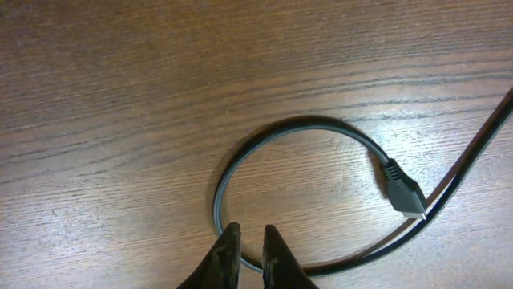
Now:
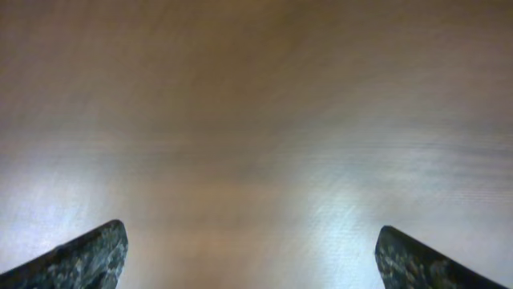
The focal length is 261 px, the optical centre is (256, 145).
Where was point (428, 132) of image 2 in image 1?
[367, 62]
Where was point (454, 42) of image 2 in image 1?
out of view
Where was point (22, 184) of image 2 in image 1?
out of view
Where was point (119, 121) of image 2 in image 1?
out of view
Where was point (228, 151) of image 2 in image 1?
[102, 136]
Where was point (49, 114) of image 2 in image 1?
out of view
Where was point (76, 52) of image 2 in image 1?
out of view
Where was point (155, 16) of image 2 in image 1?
out of view
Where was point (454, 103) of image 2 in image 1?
[394, 13]
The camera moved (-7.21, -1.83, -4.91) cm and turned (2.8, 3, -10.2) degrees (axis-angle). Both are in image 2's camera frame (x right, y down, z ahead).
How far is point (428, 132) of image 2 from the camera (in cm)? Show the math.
In image 1: (367, 62)
Lens distortion: small
Without the rotation = (367, 62) rotated by (-2.8, -3, 10.2) degrees = (361, 96)
Disparity in x = 361 - 428 = -67 px
Pixels from centre = 361 - 256 = 105 px
Depth = (focal length * move right - pixels from centre * move ahead) / disparity = (261 * (-7.21) - 105 * (-4.91)) / (-67) = (-1881.81 - (-515.55)) / (-67) = -1366.26 / (-67) = 20.4 cm
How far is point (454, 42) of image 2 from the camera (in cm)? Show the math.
In image 1: out of view, so can't triangulate
Depth by eye ~ 17.5 cm
